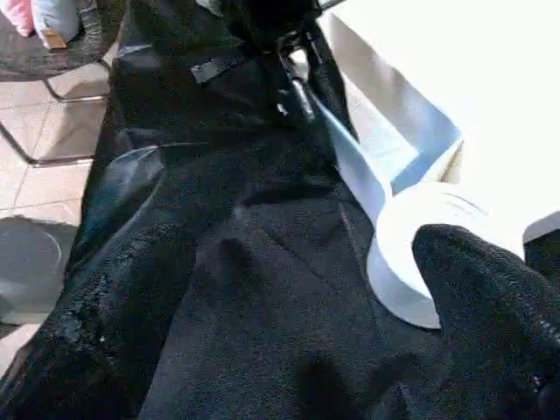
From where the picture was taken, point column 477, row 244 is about 3 inches away.
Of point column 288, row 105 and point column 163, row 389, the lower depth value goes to point column 163, row 389.
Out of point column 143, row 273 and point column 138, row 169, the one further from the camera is point column 138, row 169.
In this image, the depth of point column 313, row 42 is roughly 8 inches.
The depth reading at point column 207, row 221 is 8 inches.
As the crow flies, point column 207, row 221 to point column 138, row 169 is 2 inches.
